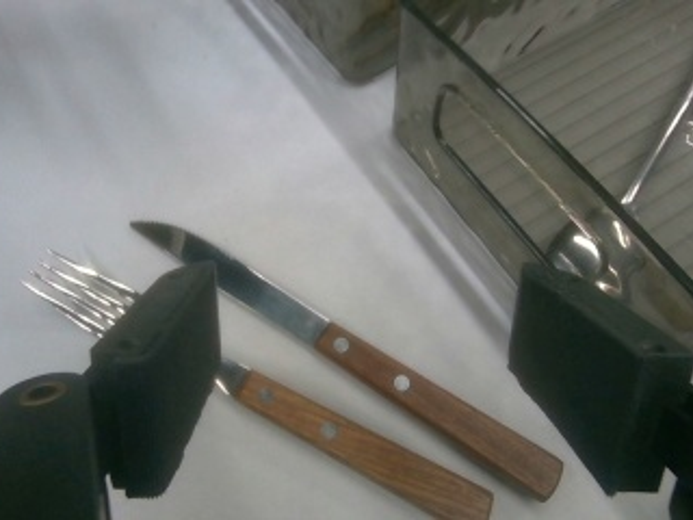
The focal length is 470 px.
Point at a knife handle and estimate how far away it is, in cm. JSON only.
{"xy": [527, 466], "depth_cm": 16.2}
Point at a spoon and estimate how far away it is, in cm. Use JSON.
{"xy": [579, 250], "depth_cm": 19.5}
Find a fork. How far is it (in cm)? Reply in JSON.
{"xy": [92, 297], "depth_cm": 21.0}
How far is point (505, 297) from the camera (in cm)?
19.7
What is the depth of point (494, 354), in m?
0.188
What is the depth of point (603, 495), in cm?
16.6
